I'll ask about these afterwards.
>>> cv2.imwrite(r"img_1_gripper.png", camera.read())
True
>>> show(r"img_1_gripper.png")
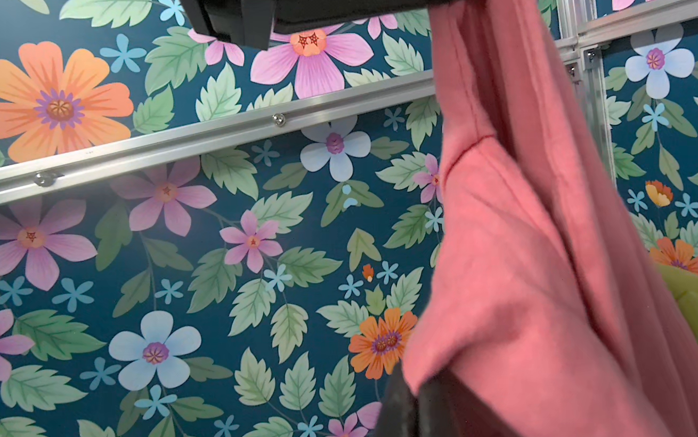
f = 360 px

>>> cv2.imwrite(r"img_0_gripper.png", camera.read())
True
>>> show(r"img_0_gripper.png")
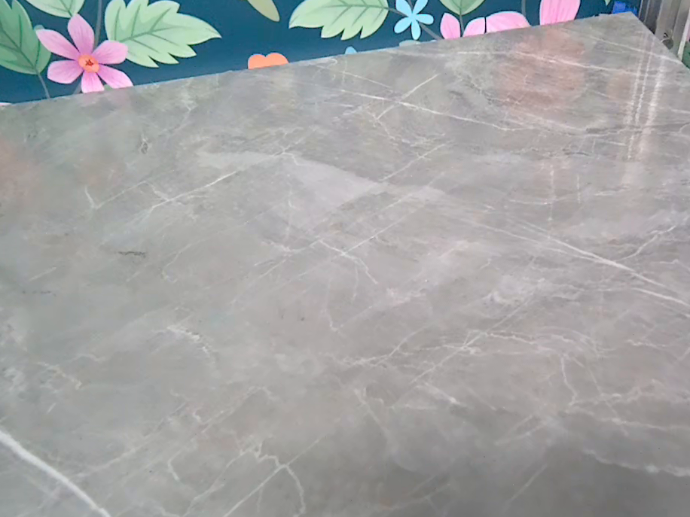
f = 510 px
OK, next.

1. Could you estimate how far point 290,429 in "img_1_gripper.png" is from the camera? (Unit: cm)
approximately 52.5 centimeters
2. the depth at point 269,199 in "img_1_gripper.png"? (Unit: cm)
approximately 45.9 centimeters
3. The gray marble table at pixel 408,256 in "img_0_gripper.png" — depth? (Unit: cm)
approximately 25.3 centimeters
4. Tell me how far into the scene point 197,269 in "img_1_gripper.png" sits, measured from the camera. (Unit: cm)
approximately 46.5 centimeters
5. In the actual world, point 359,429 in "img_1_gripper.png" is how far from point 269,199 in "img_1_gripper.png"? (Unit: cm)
approximately 32.9 centimeters
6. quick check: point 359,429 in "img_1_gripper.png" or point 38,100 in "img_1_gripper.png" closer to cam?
point 38,100 in "img_1_gripper.png"
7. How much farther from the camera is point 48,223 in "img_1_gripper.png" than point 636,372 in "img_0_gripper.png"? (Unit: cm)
24.5 centimeters
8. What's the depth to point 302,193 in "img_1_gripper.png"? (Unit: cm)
approximately 46.4 centimeters
